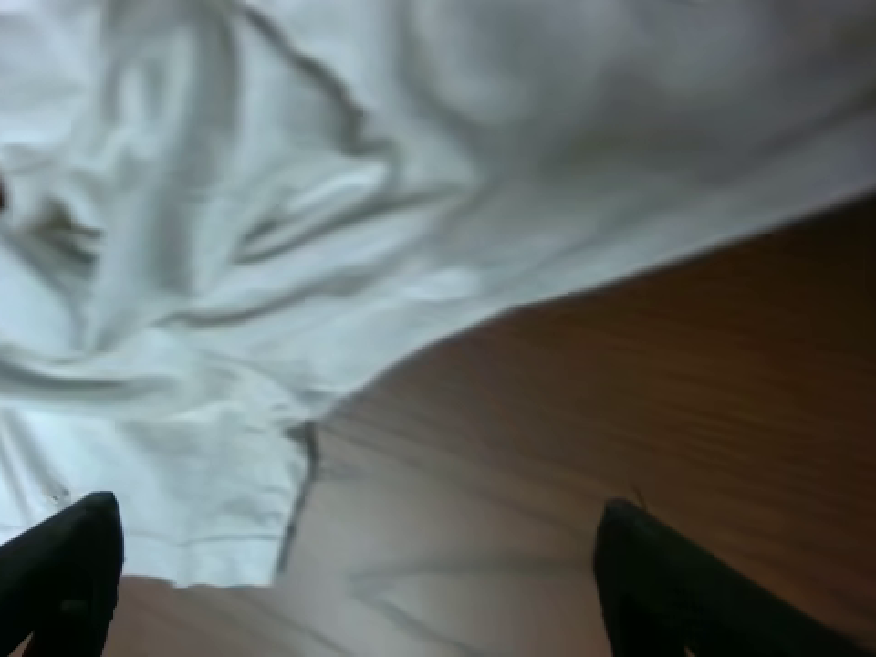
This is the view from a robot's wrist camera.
Operator: Q: in the gripper's frame, how should the end effector translate to align with the T-shirt at (325,201)?
Robot: 0.5 inches left; 0.7 inches up
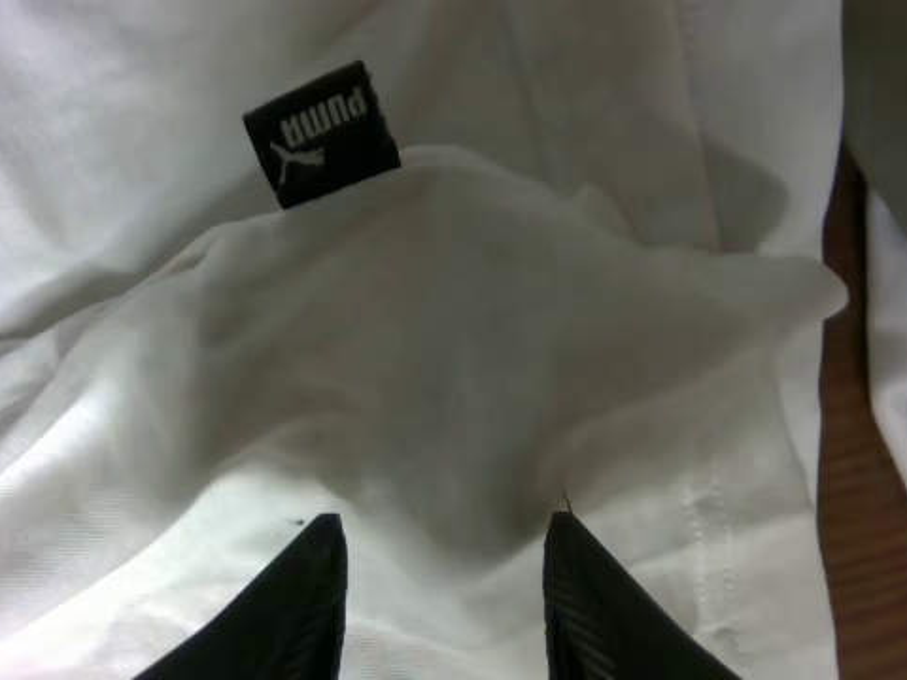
Operator: Q: in the gripper's frame, how should the end effector translate to align with the small black cloth label at (320,131)?
A: 0.8 inches left; 2.4 inches down B: 0.8 inches left; 2.4 inches up
Robot: B: 0.8 inches left; 2.4 inches up
